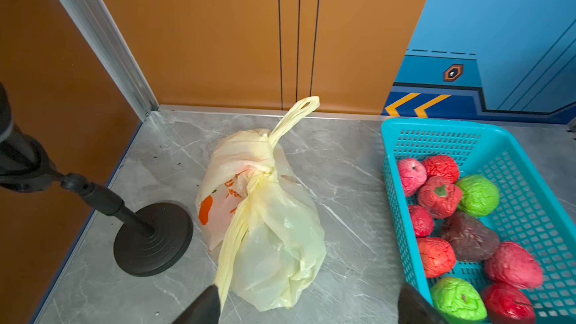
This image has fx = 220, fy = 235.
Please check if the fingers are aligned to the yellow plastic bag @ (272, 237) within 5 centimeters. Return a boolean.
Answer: False
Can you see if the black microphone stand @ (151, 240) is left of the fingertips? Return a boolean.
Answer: True
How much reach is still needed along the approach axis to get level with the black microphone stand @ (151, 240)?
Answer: 20.9 centimeters.
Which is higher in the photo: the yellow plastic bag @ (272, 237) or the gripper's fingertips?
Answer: The yellow plastic bag @ (272, 237).
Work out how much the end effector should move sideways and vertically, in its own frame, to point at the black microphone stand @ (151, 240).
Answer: Left: 25.7 centimeters, down: 16.8 centimeters.
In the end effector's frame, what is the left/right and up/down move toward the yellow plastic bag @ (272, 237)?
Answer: Left: 5.0 centimeters, down: 11.2 centimeters.
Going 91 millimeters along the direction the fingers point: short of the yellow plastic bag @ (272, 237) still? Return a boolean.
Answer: True
